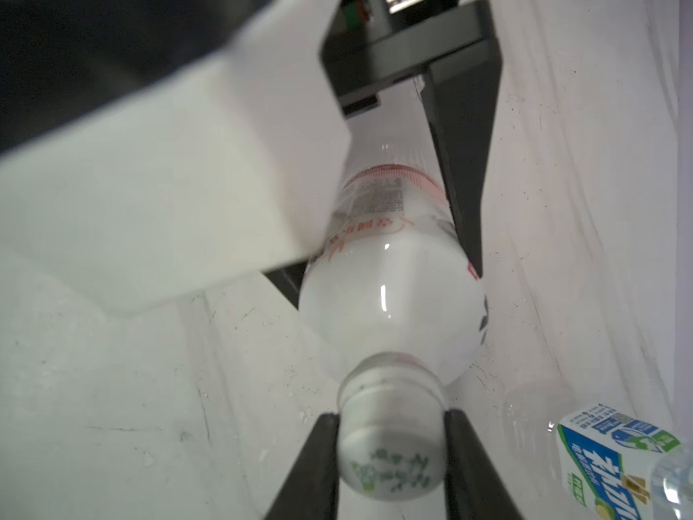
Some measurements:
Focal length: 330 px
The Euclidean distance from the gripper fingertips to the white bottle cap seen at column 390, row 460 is 1.6 cm.
